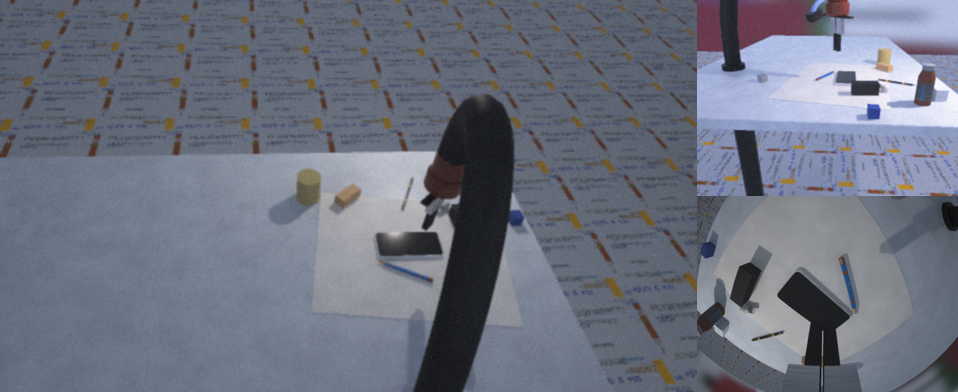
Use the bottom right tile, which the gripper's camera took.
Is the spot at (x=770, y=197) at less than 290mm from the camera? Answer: yes
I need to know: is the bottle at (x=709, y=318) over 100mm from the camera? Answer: yes
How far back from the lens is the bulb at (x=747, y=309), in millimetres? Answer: 207mm
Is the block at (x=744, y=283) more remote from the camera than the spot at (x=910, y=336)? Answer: no
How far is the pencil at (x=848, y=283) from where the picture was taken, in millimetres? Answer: 206mm
